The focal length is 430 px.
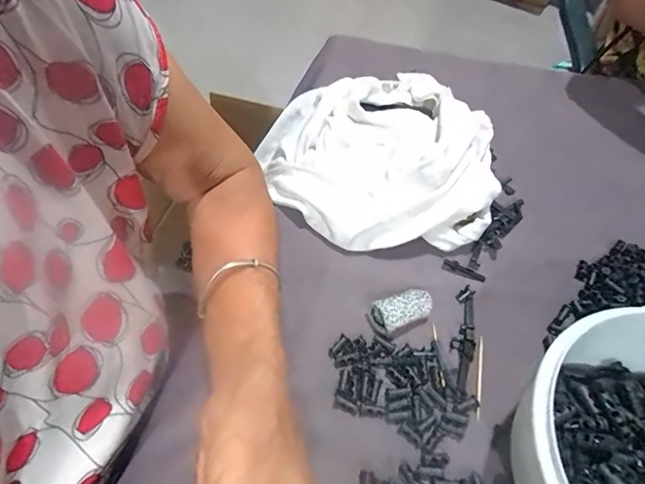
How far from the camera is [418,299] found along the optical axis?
12.49 inches

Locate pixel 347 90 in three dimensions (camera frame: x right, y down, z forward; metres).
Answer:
(0.026, -0.149, 0.419)

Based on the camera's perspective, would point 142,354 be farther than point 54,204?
Yes

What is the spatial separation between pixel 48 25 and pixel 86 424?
226 millimetres

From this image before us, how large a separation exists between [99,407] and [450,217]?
0.942 ft

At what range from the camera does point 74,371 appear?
0.830 feet

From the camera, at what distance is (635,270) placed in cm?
32.8

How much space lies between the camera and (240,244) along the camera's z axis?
0.299m

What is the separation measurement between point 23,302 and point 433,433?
24.1cm

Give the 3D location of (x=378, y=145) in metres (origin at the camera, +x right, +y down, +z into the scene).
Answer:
(0.053, -0.090, 0.393)

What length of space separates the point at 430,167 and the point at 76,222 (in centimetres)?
24.5

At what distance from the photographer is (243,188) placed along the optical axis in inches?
12.98

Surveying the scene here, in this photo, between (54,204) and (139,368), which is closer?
(54,204)

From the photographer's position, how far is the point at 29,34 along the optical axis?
0.195 meters

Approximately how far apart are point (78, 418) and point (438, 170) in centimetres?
30.0

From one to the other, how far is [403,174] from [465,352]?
15.0 cm

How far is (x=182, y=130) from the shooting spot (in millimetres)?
295

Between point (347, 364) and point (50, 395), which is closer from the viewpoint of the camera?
point (50, 395)

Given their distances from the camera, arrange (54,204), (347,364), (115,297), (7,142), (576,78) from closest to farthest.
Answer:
1. (7,142)
2. (54,204)
3. (115,297)
4. (347,364)
5. (576,78)

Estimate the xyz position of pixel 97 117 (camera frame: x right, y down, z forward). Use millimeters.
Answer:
(-120, -67, 236)

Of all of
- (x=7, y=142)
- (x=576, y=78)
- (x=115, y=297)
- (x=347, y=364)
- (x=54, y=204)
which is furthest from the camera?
(x=576, y=78)

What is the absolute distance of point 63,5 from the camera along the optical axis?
0.200 m

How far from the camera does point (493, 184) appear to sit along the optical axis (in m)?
0.349
